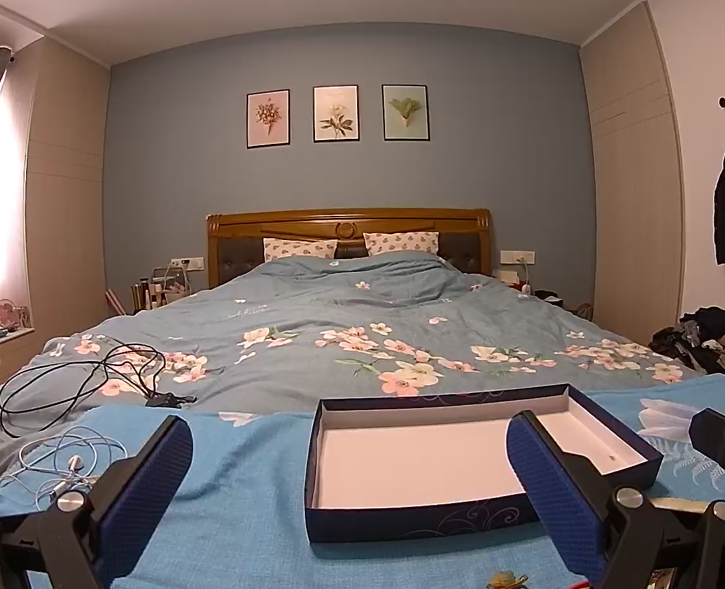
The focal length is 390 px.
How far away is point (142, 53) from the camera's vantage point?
7.270 ft

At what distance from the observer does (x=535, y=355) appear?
0.921m

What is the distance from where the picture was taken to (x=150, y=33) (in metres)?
1.961

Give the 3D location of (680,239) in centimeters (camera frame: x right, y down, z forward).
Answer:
(169.2, -30.5, 156.2)

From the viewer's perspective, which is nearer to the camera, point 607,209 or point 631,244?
point 631,244

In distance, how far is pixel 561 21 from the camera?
194.2 centimetres

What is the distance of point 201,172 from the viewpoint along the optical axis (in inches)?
94.95

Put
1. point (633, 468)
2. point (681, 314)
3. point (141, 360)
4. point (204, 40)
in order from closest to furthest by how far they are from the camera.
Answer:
point (633, 468) < point (141, 360) < point (681, 314) < point (204, 40)

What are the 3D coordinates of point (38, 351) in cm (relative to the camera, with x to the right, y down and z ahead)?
(-198.5, 33.2, 177.9)

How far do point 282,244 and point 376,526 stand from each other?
2.172 metres

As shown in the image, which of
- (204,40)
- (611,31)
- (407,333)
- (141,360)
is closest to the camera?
(141,360)

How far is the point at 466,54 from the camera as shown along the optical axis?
89.57 inches

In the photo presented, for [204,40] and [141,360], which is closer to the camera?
[141,360]

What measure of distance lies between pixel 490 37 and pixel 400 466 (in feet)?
9.506

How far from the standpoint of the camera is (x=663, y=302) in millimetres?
1721

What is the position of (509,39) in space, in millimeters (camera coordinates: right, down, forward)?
(1071, -1841, 2244)

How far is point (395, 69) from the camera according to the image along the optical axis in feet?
7.554

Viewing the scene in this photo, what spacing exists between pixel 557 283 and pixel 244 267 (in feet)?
6.888

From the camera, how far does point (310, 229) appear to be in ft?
7.760

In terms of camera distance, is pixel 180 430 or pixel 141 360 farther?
pixel 141 360

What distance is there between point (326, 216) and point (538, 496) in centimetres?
238.1

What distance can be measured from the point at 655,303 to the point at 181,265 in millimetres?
3022

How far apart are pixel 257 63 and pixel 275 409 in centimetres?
253.8
